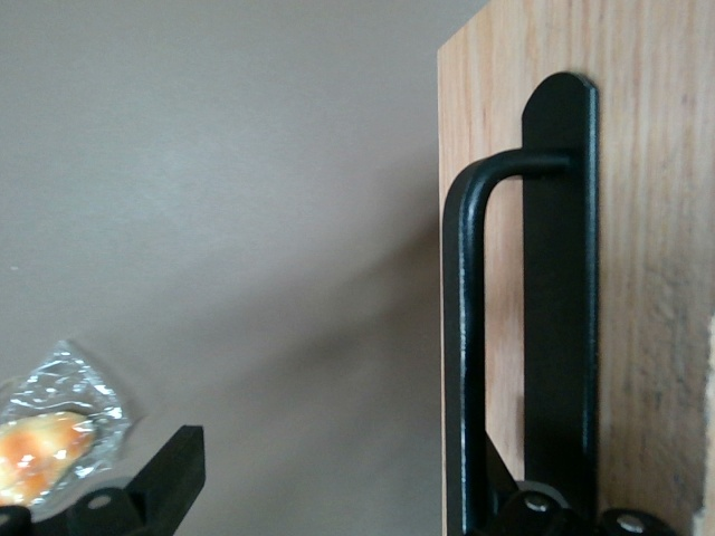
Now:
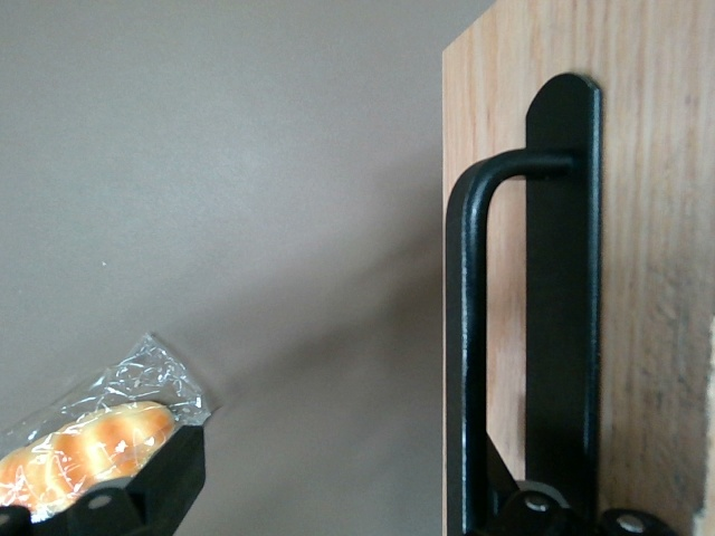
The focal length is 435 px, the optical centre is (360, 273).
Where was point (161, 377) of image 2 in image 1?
[77, 387]
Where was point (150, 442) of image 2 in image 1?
[60, 455]
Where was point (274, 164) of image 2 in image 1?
[197, 164]
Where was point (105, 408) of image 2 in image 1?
[11, 420]
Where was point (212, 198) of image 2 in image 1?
[131, 199]
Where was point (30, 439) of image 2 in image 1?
out of view
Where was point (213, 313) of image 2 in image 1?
[135, 318]
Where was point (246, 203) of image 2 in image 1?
[168, 204]
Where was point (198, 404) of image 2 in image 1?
[116, 414]
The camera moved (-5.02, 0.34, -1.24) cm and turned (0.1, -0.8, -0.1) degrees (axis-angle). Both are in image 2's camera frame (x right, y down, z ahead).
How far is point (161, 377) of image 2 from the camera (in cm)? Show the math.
Match in image 1: (77, 387)
Lens distortion: small
Corrected for the turn = (77, 387) rotated by (-0.1, 0.8, 0.1) degrees = (85, 386)
Parallax in x = 85 - 161 = -76 px
Pixels from centre = 85 - 360 = -275 px
Depth = (focal length * move right - pixels from centre * move ahead) / parallax = (435 * (-5.02) - (-275) * (-1.24)) / (-76) = (-2183.7 - 341) / (-76) = -2524.7 / (-76) = 33.2 cm
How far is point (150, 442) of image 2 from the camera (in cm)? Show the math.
Match in image 1: (60, 455)
Lens distortion: small
Corrected for the turn = (60, 455) rotated by (-0.1, 0.8, 0.1) degrees = (68, 454)
Parallax in x = 68 - 150 = -82 px
Pixels from centre = 68 - 360 = -292 px
Depth = (focal length * move right - pixels from centre * move ahead) / parallax = (435 * (-5.02) - (-292) * (-1.24)) / (-82) = (-2183.7 - 362.08) / (-82) = -2545.78 / (-82) = 31.0 cm
